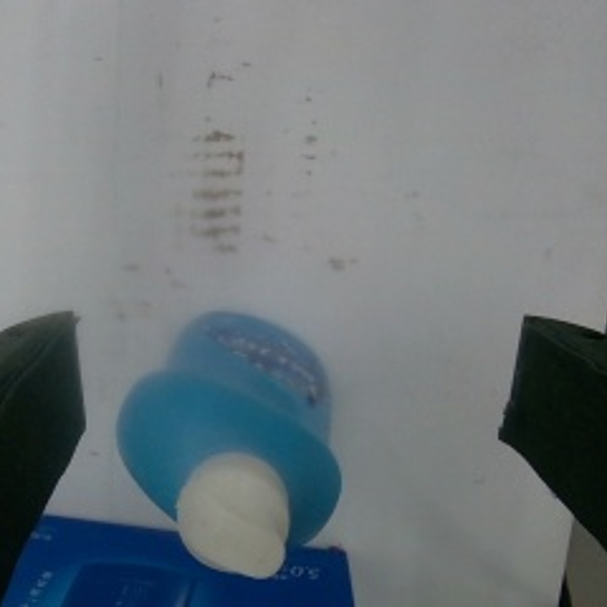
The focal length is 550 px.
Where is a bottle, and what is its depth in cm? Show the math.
Location: (241, 423)
Opposite edges: (166, 367), (321, 523)
Size in pixels = √((321 − 166)² + (523 − 367)²) = 220 px
Real size ≈ 7.7 cm
Distance from the camera = focal length × real size ÷ size in pixels = 550 × 7.7 ÷ 220 = 19.2 cm
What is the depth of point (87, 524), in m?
0.36
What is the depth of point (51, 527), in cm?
35.5
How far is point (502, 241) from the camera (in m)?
0.32
